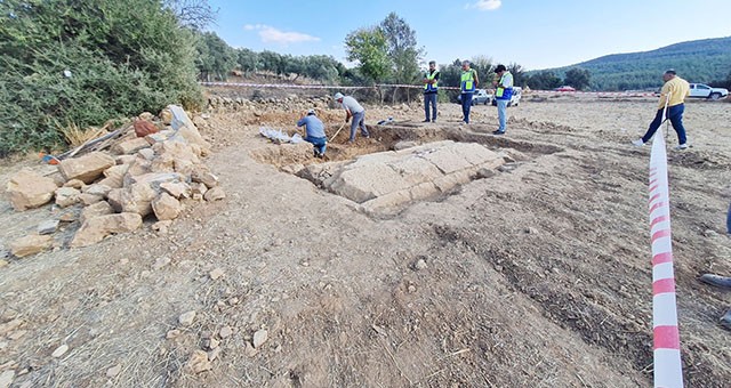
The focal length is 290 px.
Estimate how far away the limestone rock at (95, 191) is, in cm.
288.1
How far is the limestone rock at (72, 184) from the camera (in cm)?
322.5
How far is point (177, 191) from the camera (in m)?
2.827
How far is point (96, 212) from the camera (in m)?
2.634
